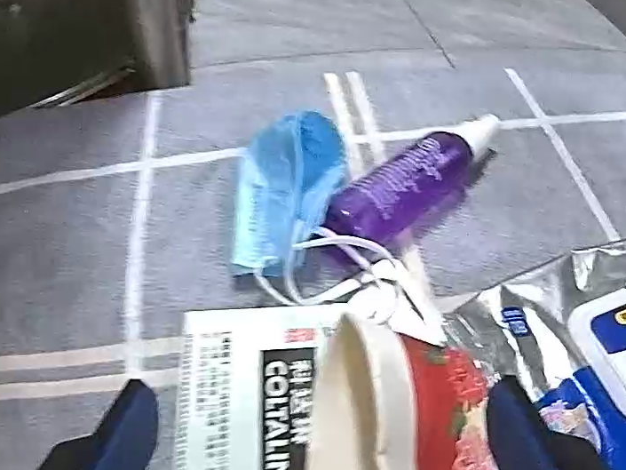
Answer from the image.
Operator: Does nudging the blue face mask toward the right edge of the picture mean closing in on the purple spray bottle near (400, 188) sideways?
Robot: yes
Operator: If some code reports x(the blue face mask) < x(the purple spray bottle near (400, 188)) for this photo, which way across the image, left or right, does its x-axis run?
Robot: right
